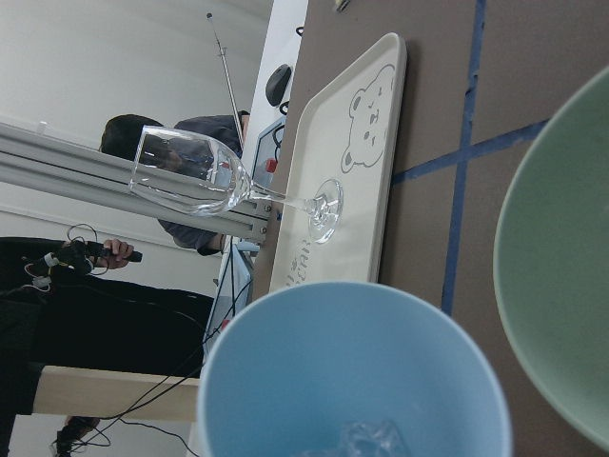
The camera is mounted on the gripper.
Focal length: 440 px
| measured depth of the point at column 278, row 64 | 1.214 meters. |
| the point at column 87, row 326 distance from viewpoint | 1.251 meters. |
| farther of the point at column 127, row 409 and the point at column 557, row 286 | The point at column 127, row 409. |
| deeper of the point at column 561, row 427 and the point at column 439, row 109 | The point at column 439, row 109. |
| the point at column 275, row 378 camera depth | 0.180 meters. |
